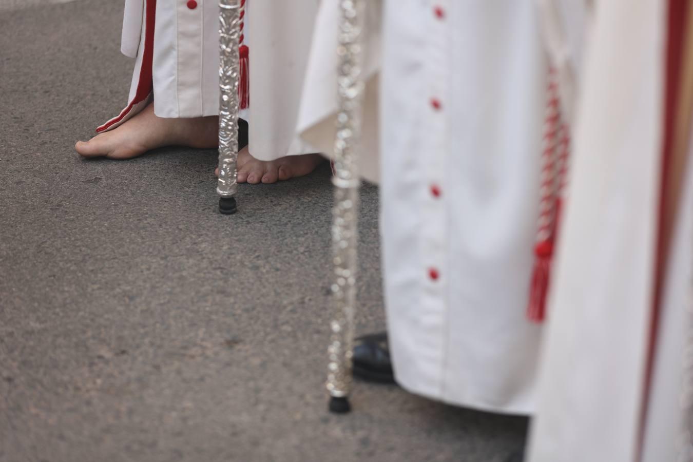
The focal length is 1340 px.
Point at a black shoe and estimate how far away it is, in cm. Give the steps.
Position in the image: (372, 359)
Edge pixels: (367, 335), (378, 382)
Span in pixels = √((378 − 367)² + (382 − 335)²) = 48 px
Actual span ≈ 6.8 cm
Distance = focal length × actual span / span in pixels = 1340 × 6.8 / 48 = 189.8 cm
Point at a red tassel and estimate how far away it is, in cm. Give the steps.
Position in the image: (540, 281)
Edge pixels: (535, 321), (545, 241)
Span in pixels = √((545 − 535)² + (321 − 241)²) = 81 px
Actual span ≈ 9.6 cm
Distance = focal length × actual span / span in pixels = 1340 × 9.6 / 81 = 158.8 cm
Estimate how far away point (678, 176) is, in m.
1.51
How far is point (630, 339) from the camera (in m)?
1.45
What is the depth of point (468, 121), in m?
1.59
